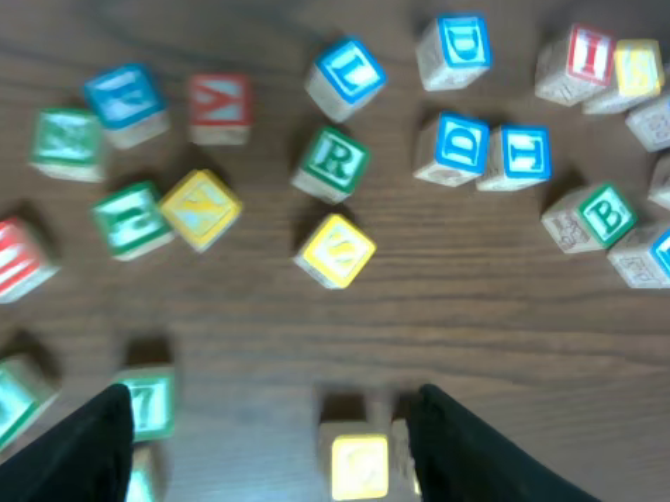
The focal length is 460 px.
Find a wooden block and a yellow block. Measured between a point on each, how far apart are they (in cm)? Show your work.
Wooden block: pixel (346, 78), depth: about 25.6 cm
Yellow block: pixel (200, 206), depth: about 23.7 cm
Gap in the image plane: about 10.8 cm
Depth gap = 25.6 - 23.7 = 1.9 cm
Straight-line distance = sqrt(gap in the image plane^2 + depth gap^2) = sqrt(10.8^2 + 1.9^2) = 11.0 cm
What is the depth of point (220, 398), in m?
0.259
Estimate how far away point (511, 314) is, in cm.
28.8
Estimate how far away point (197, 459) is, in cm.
25.4
